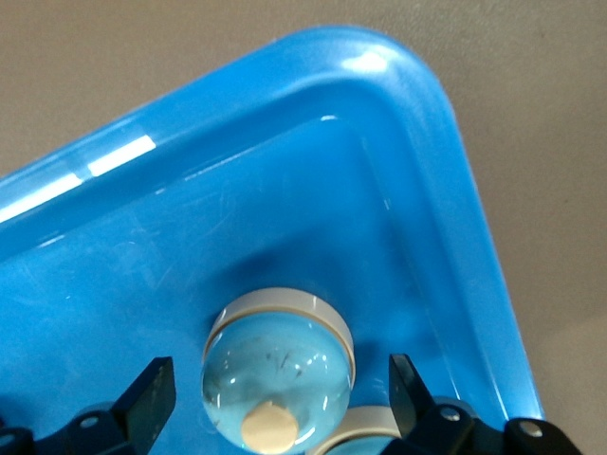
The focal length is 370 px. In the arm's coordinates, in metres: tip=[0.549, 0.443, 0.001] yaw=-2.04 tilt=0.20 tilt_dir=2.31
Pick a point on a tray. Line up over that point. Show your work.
Tray: at (408, 190)
Where the gripper would land: (281, 362)
Error right in the picture ≈ 0.048 m
Error up in the picture ≈ 0.080 m
Picture right, in the arm's axes = (cos(yaw), sin(yaw)) = (cos(-2.04), sin(-2.04)) = (-0.452, -0.892)
Picture up, in the arm's axes = (-sin(yaw), cos(yaw)) = (0.892, -0.452)
Move = error right · picture right + error up · picture up = 0.048 · (-0.452, -0.892) + 0.080 · (0.892, -0.452) = (0.050, -0.079) m
New position = tip + move = (0.549, 0.443) + (0.050, -0.079) = (0.599, 0.364) m
Distance to move = √(0.050² + (-0.079)²) = 0.093 m
Already lined up (within 0.02 m)? 0.093 ≥ 0.02, so no
